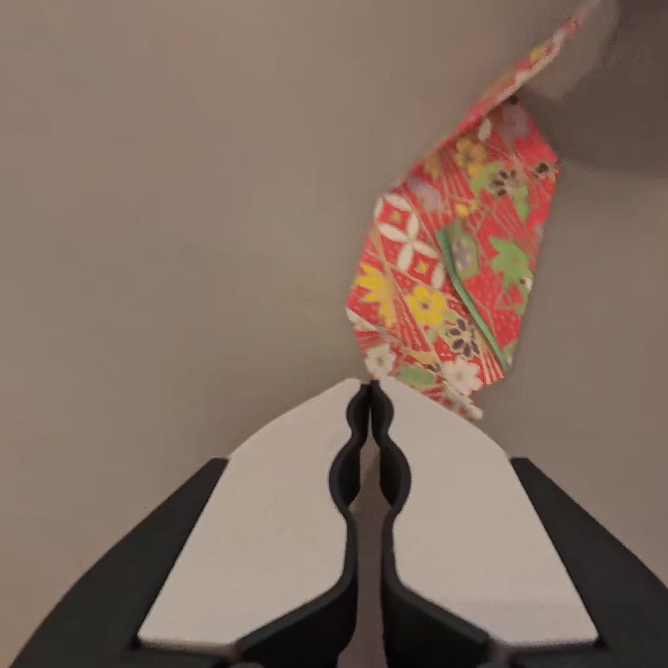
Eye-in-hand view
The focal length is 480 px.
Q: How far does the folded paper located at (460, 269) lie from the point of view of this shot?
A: 18.4 cm
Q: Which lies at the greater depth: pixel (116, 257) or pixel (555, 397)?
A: Pixel (116, 257)
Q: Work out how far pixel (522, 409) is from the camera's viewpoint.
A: 16.9 cm
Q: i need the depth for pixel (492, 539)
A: 7.0 cm
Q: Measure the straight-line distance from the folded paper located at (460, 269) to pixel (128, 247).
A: 13.3 cm
